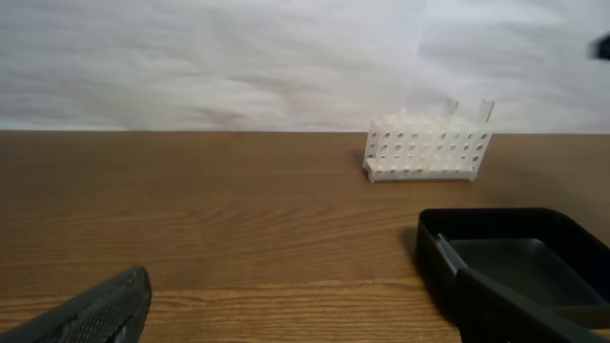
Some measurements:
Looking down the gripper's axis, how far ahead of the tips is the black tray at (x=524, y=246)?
8.8 inches
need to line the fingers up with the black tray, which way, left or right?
right
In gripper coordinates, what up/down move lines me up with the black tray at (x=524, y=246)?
down by 6.5 inches
